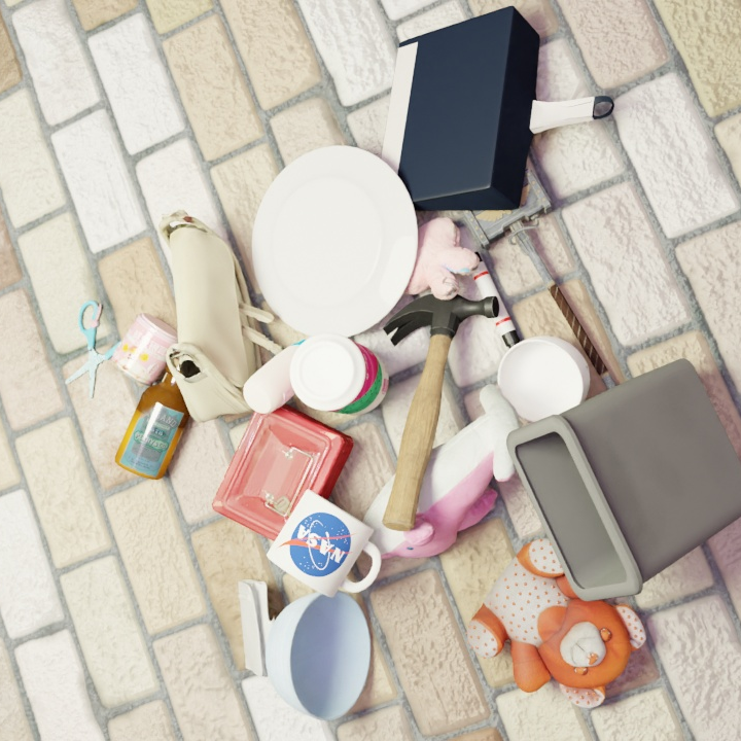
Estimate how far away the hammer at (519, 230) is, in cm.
113.5
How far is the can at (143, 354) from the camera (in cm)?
124.6
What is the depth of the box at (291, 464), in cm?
117.7
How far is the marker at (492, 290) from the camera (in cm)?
116.2
